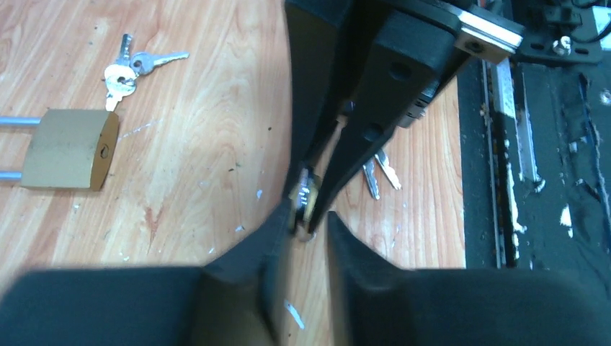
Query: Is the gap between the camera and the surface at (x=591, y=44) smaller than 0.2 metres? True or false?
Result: False
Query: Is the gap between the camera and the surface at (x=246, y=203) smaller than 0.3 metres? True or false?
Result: True
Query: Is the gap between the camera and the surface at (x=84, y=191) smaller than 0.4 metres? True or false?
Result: True
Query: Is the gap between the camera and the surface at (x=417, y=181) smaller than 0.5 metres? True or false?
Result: True
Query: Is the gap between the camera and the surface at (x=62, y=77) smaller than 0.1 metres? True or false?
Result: False
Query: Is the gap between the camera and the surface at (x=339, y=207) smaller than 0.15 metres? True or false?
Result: False
